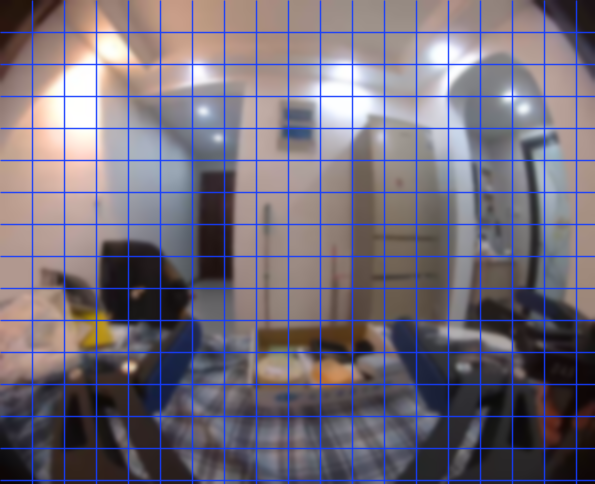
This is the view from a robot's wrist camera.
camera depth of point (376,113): 177 cm.
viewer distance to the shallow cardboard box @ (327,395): 26 cm.
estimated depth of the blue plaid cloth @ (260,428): 21 cm.
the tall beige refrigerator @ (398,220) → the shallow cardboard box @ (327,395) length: 129 cm.
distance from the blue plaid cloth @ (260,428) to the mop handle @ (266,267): 156 cm.
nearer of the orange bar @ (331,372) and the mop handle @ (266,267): The orange bar.
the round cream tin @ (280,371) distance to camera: 28 cm.
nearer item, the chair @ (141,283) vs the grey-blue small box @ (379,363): The grey-blue small box.
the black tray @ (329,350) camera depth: 37 cm.
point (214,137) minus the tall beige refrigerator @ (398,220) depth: 179 cm.
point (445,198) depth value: 157 cm.
